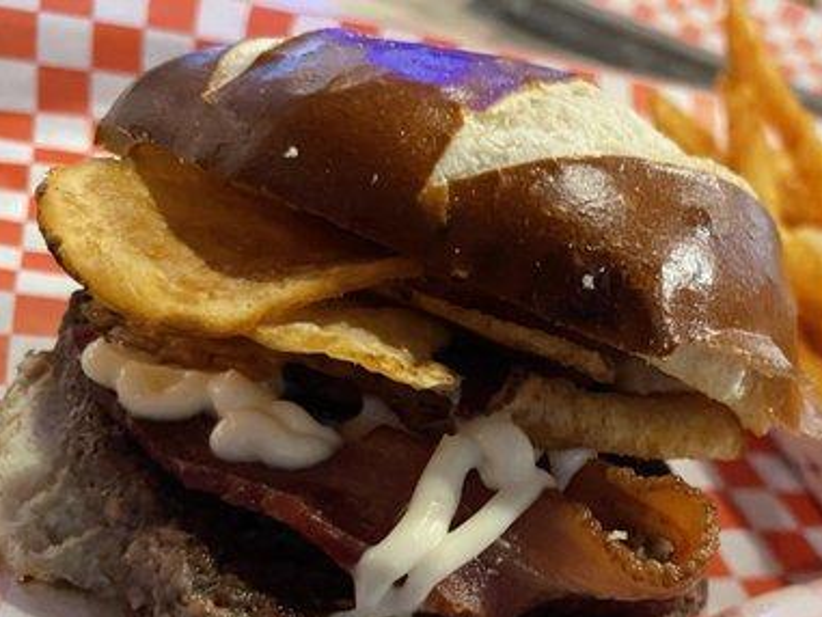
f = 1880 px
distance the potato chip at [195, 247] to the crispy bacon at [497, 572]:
2.8 inches
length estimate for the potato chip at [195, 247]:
2.3 inches
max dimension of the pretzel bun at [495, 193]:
4.2 inches
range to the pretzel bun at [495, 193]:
11.4 inches
